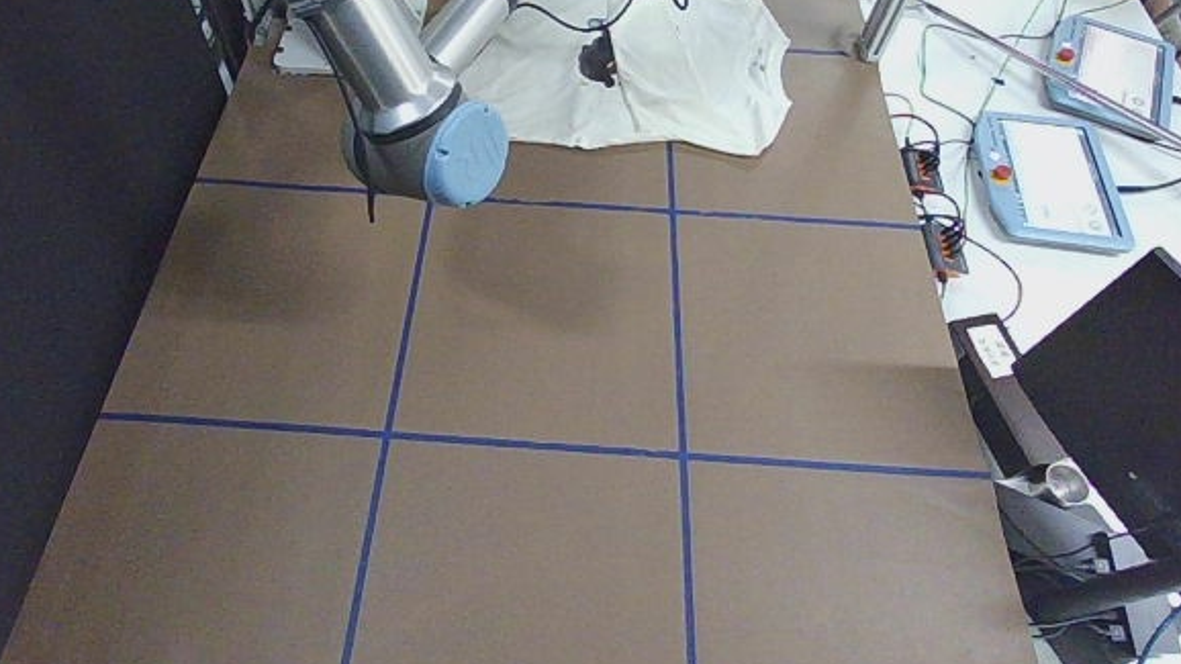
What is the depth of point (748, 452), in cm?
100.9
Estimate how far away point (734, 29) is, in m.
1.491
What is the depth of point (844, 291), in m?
1.153
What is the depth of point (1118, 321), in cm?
84.3
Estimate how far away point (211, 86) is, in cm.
139.3
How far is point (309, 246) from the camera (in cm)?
119.8
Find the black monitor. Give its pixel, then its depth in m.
(1108, 383), 0.875 m
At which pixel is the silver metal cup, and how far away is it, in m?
(1061, 483), 1.066 m
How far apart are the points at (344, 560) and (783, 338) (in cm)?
67.4
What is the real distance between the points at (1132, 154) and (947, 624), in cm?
105.5
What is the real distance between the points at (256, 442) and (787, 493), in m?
0.705
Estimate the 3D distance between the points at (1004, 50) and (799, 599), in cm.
124.9
